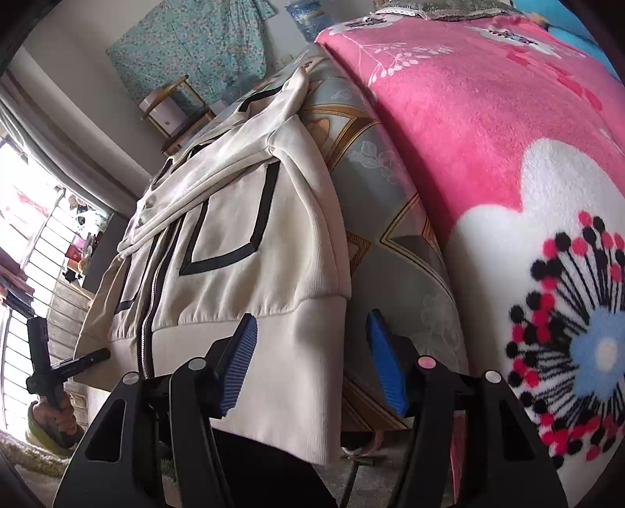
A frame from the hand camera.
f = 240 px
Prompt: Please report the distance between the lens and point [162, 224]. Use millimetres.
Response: 334mm

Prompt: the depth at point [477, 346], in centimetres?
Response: 11.2cm

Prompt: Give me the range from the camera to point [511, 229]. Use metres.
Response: 0.100m

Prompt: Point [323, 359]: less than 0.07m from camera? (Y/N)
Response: N

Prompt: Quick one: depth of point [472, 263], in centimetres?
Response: 12.7cm

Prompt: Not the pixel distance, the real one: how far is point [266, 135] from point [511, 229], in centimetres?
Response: 25.5cm

